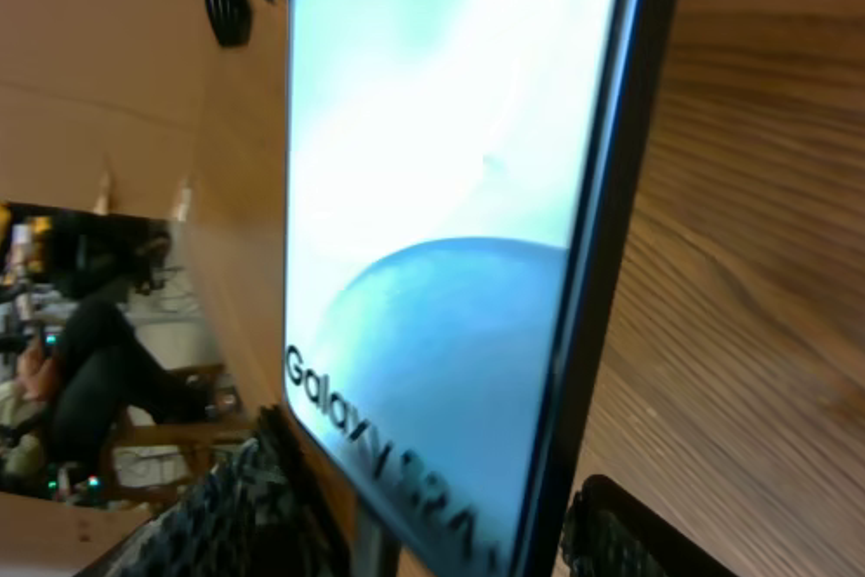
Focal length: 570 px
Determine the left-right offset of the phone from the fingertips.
6 millimetres right.
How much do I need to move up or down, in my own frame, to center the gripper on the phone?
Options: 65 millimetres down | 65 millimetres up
65 millimetres up
